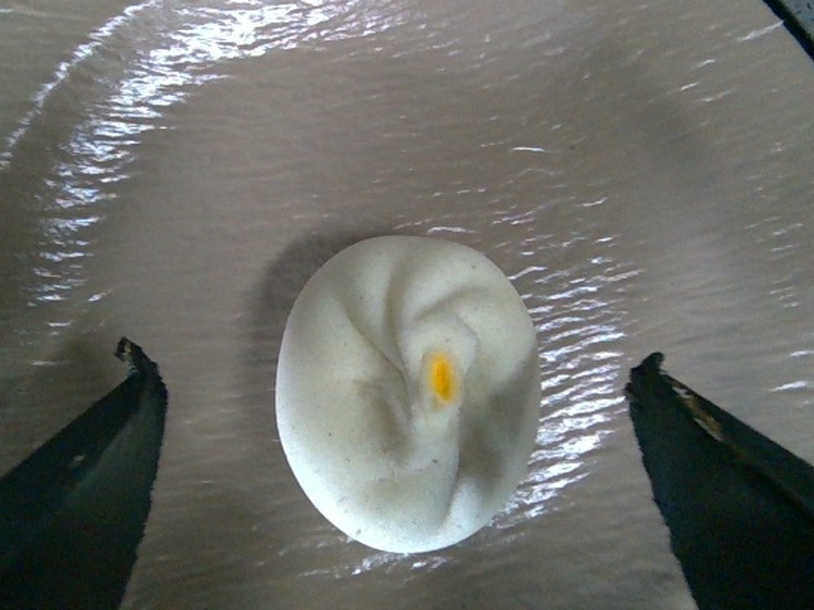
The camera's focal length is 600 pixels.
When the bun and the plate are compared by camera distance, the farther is the plate.
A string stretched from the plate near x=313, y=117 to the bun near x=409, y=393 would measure six centimetres.
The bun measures five centimetres across.
